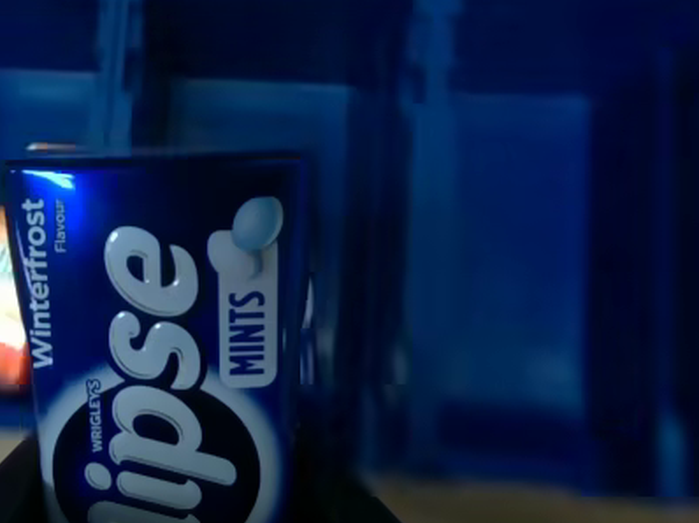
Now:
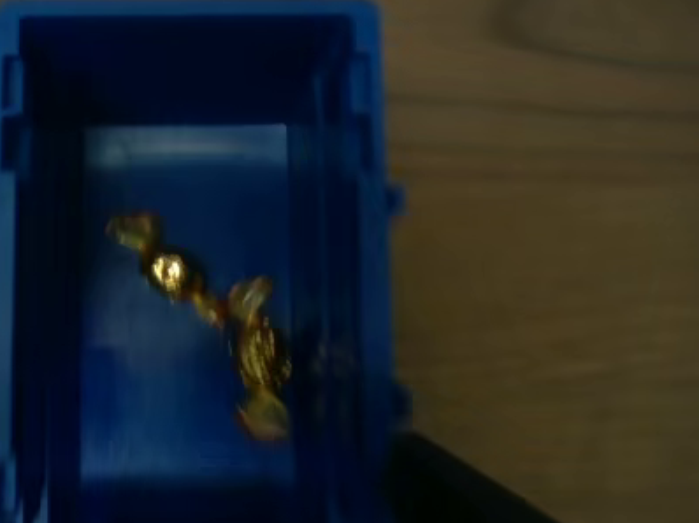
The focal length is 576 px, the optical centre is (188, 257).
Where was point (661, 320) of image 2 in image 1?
out of view
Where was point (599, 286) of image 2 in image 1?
out of view
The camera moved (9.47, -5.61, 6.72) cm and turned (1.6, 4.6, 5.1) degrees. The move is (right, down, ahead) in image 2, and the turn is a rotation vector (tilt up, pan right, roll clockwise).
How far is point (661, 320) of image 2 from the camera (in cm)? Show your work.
Same point in image 1: out of view, so can't triangulate
Depth by eye ≈ 22.4 cm
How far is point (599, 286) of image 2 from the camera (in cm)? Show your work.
Same point in image 1: out of view, so can't triangulate
Depth by eye ≈ 22.5 cm
